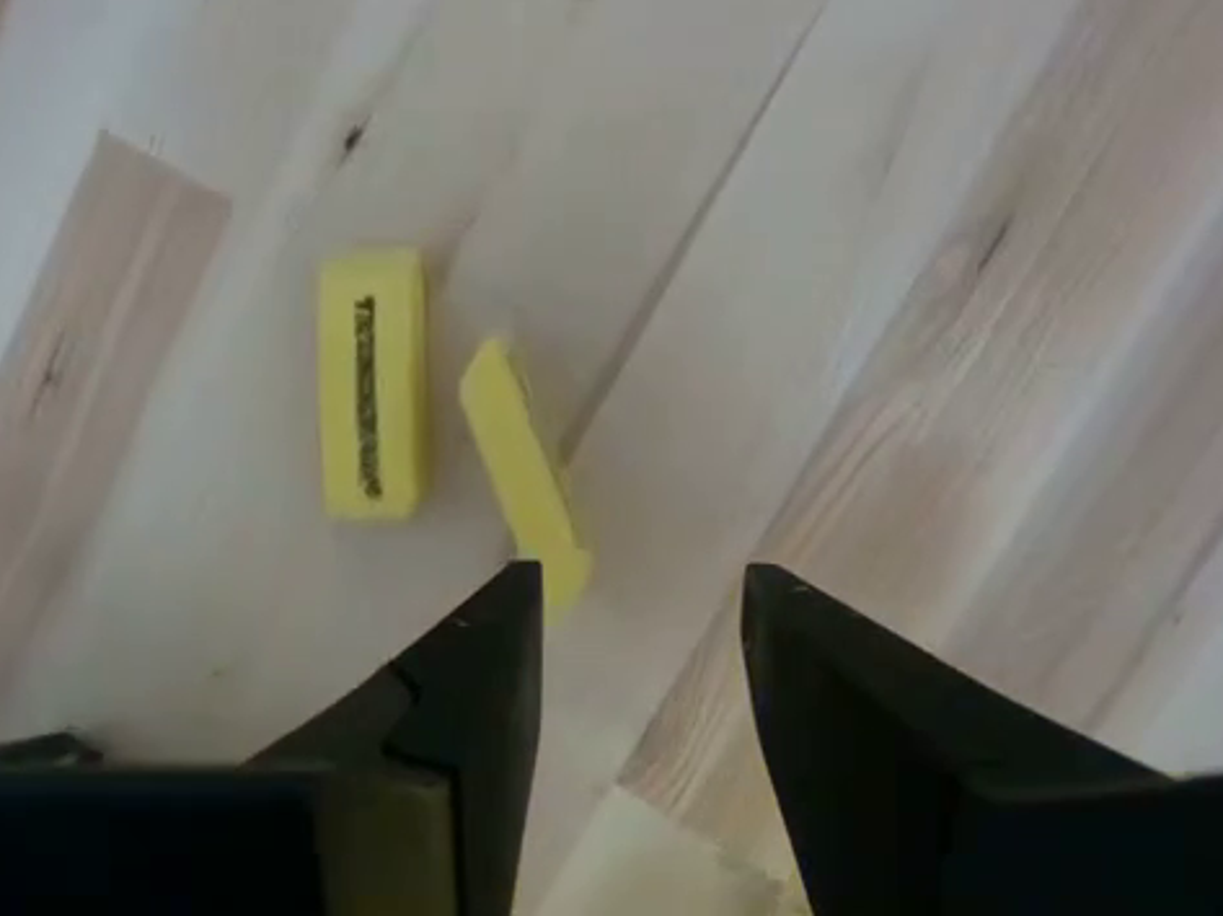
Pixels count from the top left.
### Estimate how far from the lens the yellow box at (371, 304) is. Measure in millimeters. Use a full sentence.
The yellow box at (371, 304) has a depth from the camera of 177 mm.

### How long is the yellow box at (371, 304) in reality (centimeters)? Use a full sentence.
The estimated length of the yellow box at (371, 304) is 5.7 cm.

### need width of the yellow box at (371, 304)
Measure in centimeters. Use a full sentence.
Edge to edge, the yellow box at (371, 304) spans 2.3 cm.

